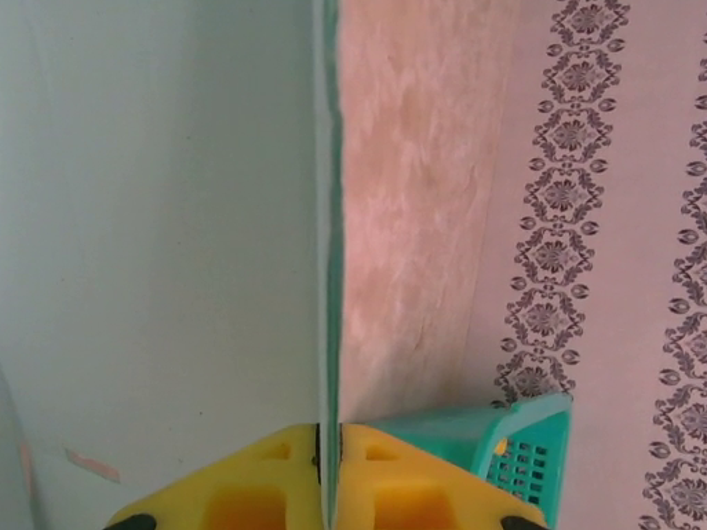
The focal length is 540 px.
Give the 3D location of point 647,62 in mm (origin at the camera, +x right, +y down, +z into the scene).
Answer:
(270, -187, 503)

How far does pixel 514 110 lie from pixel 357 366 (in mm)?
337

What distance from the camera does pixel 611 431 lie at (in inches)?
18.67

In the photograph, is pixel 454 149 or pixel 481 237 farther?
pixel 481 237

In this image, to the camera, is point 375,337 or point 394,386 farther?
point 394,386

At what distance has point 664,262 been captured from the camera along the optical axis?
47.4cm

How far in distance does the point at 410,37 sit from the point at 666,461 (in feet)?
1.284

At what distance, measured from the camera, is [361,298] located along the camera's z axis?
357mm

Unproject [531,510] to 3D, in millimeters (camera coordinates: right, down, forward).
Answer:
(21, 29, 66)

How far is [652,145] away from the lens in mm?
491

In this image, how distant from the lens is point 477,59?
1.596 feet

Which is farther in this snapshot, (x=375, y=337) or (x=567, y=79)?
(x=567, y=79)

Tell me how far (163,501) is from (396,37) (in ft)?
1.134

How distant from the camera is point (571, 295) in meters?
0.506

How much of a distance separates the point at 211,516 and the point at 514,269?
1.633 feet

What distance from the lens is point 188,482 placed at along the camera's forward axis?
71 mm

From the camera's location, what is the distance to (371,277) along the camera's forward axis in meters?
0.365
